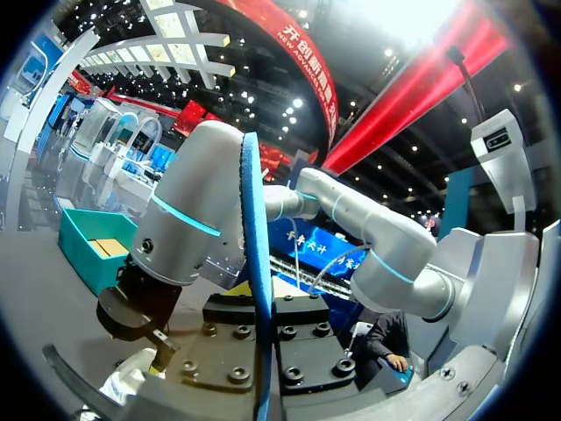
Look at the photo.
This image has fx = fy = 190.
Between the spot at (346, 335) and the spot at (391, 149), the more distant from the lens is the spot at (391, 149).
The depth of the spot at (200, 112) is 5.75m.
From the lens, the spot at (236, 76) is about 4.37m away.
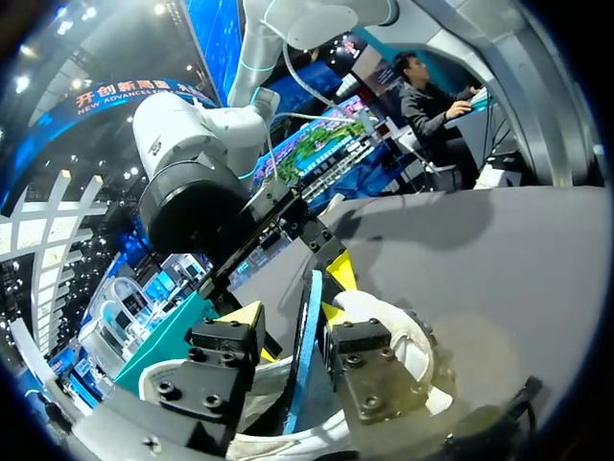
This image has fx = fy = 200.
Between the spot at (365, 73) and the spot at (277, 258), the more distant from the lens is the spot at (365, 73).
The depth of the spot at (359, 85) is 3.76m.
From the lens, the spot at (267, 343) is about 0.16m away.
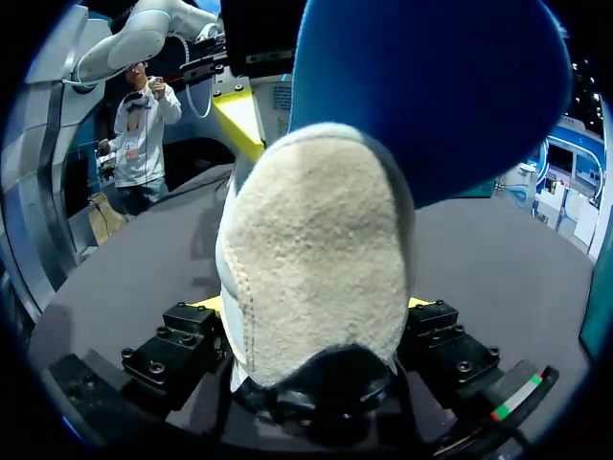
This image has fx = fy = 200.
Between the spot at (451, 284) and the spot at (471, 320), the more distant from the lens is the spot at (451, 284).
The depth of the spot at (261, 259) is 0.04m.
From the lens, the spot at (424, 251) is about 0.21m away.
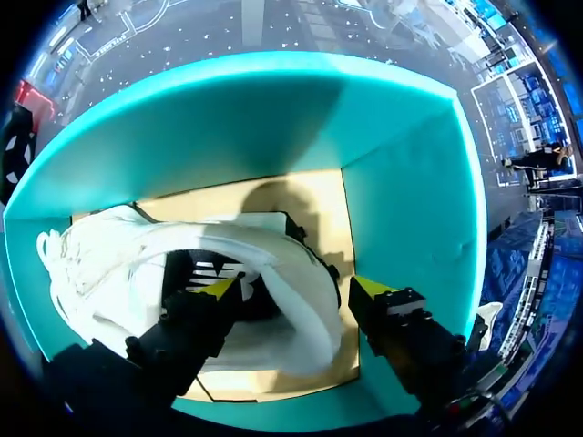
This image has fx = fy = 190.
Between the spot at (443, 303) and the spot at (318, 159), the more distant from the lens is the spot at (318, 159).
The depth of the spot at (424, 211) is 0.09m.
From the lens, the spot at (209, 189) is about 0.16m away.
